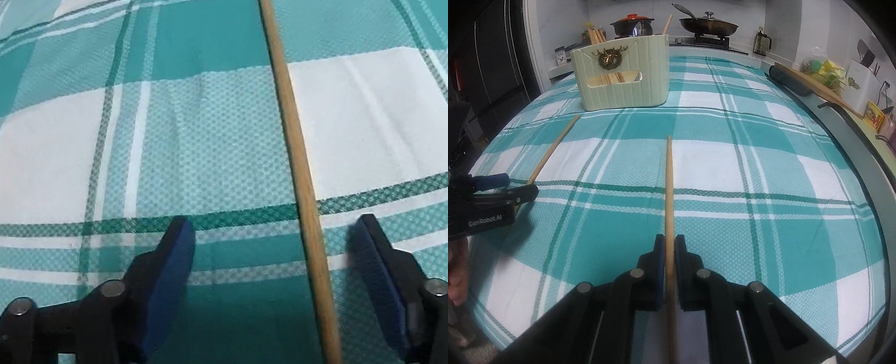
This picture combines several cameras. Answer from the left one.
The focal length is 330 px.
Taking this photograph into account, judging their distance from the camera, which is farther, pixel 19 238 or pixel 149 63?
pixel 149 63

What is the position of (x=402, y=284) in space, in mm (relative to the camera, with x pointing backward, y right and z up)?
(-76, 45, -28)

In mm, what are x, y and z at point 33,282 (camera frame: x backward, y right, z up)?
(-130, -88, -48)

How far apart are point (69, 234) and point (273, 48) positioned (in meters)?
0.14

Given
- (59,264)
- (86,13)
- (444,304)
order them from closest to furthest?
(444,304)
(59,264)
(86,13)

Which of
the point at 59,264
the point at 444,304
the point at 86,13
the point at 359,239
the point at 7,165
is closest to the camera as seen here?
the point at 444,304

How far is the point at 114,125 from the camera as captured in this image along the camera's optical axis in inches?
6.25

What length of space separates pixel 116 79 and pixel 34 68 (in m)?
0.08

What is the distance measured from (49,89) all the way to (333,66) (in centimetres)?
16.6

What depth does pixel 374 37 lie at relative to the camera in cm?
15.5

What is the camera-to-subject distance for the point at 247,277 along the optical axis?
118mm

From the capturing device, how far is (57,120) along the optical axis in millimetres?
168

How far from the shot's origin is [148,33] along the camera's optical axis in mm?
186

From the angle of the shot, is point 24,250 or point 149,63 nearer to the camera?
point 24,250

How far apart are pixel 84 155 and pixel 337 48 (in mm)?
139

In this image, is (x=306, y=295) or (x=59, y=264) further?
(x=59, y=264)

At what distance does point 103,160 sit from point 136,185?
0.02 meters

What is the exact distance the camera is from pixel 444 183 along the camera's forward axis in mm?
115

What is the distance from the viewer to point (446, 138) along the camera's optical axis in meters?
0.12

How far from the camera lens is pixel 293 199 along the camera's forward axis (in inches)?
5.00

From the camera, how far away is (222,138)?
144 millimetres

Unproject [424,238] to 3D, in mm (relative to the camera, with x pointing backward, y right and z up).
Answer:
(-109, 75, -24)

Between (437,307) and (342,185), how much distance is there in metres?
0.07
